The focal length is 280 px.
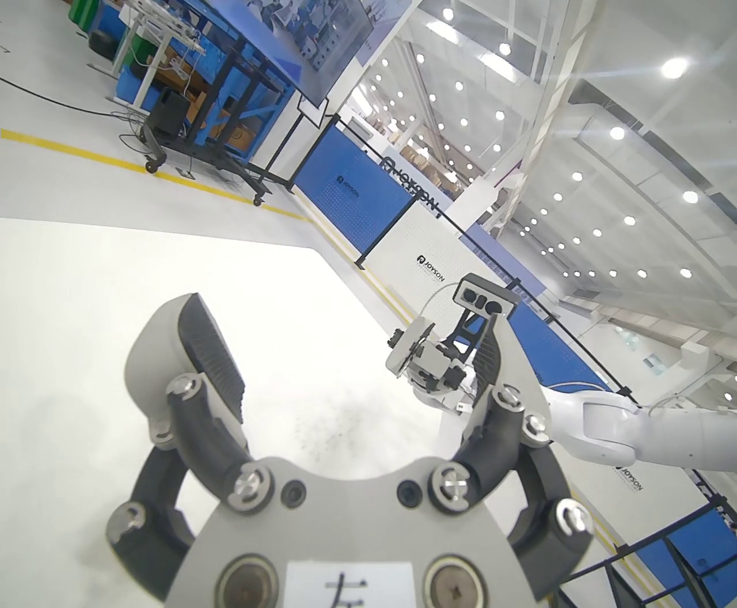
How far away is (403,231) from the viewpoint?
3.25m

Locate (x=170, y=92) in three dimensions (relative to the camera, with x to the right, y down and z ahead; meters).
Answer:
(-1.256, -1.421, 1.733)

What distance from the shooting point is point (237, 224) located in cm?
210.0

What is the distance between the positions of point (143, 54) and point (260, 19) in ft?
5.14

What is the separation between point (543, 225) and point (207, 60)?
685.9 centimetres

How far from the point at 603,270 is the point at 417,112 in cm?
548.5

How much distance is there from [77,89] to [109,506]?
2.99 meters

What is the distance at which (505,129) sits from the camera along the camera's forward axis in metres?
5.11

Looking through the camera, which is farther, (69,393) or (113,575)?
(69,393)

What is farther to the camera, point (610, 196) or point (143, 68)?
point (610, 196)

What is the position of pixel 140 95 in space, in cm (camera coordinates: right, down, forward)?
(-184.2, -177.1, 216.0)

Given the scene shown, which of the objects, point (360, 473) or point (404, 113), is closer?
point (360, 473)

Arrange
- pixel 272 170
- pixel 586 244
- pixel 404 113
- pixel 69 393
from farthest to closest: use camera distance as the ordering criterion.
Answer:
pixel 404 113, pixel 586 244, pixel 272 170, pixel 69 393

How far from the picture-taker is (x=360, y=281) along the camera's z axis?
323.2 centimetres

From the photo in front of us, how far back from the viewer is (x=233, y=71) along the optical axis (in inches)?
86.03

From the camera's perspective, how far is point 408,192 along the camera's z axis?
10.279ft

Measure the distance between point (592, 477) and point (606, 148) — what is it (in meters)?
4.47

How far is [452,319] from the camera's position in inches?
124.35

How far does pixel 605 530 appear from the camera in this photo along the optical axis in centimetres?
290.3

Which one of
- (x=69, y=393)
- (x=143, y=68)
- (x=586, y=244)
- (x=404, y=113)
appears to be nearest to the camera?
(x=69, y=393)

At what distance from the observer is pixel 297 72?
6.833 ft

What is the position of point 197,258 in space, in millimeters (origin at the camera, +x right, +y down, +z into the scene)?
(-260, -74, 439)

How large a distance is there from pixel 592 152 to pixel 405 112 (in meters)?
4.15
